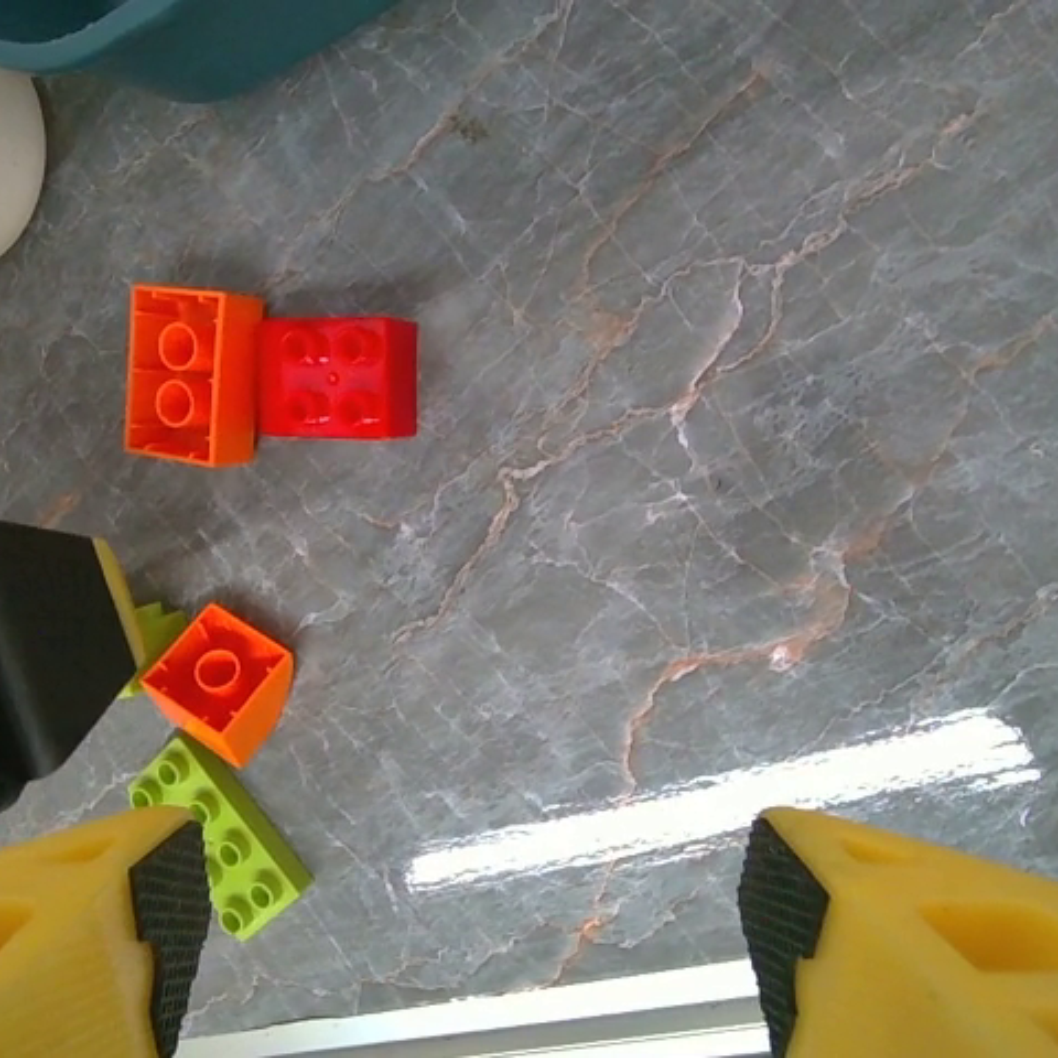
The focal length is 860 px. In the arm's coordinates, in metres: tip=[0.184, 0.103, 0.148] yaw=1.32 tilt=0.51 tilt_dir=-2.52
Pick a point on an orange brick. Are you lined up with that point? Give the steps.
Orange brick: at (192, 375)
Where the gripper would land: (686, 593)
Offset right in the picture ~ -0.134 m
Offset up in the picture ~ 0.055 m
Picture right, in the arm's axes = (cos(yaw), sin(yaw)) = (cos(1.32), sin(1.32)) = (0.248, 0.969)
Picture up, in the arm's axes = (-sin(yaw), cos(yaw)) = (-0.969, 0.248)
Move = offset right * picture right + offset up * picture up = -0.134 * (0.248, 0.969) + 0.055 * (-0.969, 0.248) = (-0.087, -0.116) m
Target = tip + move = (0.184, 0.103) + (-0.087, -0.116) = (0.097, -0.013) m
Distance to move = sqrt((-0.087)**2 + (-0.116)**2) = 0.145 m
Lined up (within 0.02 m)? 0.145 >= 0.02, so no
